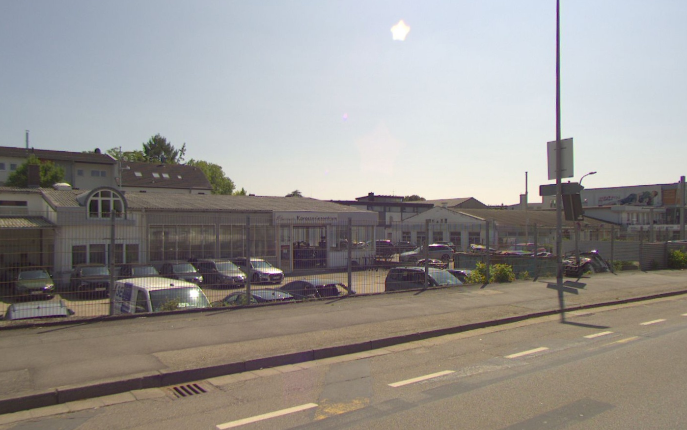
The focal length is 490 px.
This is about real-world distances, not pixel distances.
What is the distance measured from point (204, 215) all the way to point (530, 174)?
2180 centimetres

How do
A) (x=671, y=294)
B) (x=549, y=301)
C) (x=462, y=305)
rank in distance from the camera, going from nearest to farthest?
(x=462, y=305) → (x=549, y=301) → (x=671, y=294)

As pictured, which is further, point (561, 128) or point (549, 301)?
point (561, 128)

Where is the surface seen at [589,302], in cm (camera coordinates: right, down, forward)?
(536, 186, 1115)

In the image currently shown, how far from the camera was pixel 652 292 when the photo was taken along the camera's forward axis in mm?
13186

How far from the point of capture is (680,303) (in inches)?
472

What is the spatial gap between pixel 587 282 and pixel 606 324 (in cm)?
601

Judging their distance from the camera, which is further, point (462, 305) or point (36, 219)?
point (36, 219)

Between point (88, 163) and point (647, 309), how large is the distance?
219 ft

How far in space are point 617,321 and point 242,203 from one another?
33000 millimetres

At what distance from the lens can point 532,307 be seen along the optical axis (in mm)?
10192

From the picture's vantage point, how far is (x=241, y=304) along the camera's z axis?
29.4 feet

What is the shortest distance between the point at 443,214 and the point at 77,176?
1939 inches

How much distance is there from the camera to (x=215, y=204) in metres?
36.8

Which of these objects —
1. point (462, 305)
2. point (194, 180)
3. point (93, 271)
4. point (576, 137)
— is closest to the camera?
point (93, 271)

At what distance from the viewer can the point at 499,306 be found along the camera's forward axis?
10.2 metres

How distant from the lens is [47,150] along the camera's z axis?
63.4 meters

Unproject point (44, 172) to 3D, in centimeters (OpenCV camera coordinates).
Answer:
(-3543, -484, 5523)

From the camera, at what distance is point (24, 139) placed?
211ft

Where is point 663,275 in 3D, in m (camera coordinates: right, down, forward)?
(10.75, 2.01, 17.40)

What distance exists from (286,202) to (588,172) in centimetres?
2337

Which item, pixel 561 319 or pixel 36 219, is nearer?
pixel 561 319

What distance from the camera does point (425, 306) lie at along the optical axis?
9.74m
